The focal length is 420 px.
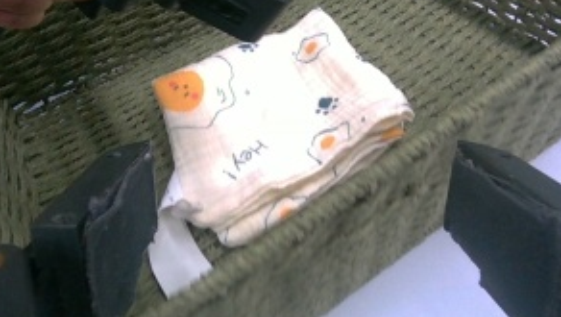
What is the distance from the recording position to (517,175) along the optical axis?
8.1cm

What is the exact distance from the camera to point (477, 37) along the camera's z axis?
330 mm

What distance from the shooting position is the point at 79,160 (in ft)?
0.968

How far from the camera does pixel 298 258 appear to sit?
0.453 feet

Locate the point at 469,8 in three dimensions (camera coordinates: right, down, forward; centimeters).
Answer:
(16.0, -12.7, 35.2)

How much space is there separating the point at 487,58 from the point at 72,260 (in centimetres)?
32.8

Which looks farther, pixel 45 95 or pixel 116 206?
pixel 45 95

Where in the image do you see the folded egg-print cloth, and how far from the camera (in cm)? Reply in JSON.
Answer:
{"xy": [283, 129], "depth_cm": 26.8}

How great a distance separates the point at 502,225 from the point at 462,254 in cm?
17.2

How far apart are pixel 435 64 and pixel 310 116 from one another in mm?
118

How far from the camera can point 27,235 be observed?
233 millimetres

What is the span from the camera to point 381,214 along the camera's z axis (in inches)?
6.24

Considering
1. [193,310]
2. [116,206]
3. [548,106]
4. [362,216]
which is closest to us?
[116,206]

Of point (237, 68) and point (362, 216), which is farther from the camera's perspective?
point (237, 68)

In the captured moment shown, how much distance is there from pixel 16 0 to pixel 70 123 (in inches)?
6.22

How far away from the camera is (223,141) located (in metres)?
0.261

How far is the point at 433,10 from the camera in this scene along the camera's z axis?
0.355 m

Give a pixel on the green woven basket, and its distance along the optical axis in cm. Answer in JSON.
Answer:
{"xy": [358, 229], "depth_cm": 15.5}

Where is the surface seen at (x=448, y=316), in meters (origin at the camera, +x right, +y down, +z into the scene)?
(0.086, 0.080, 0.219)
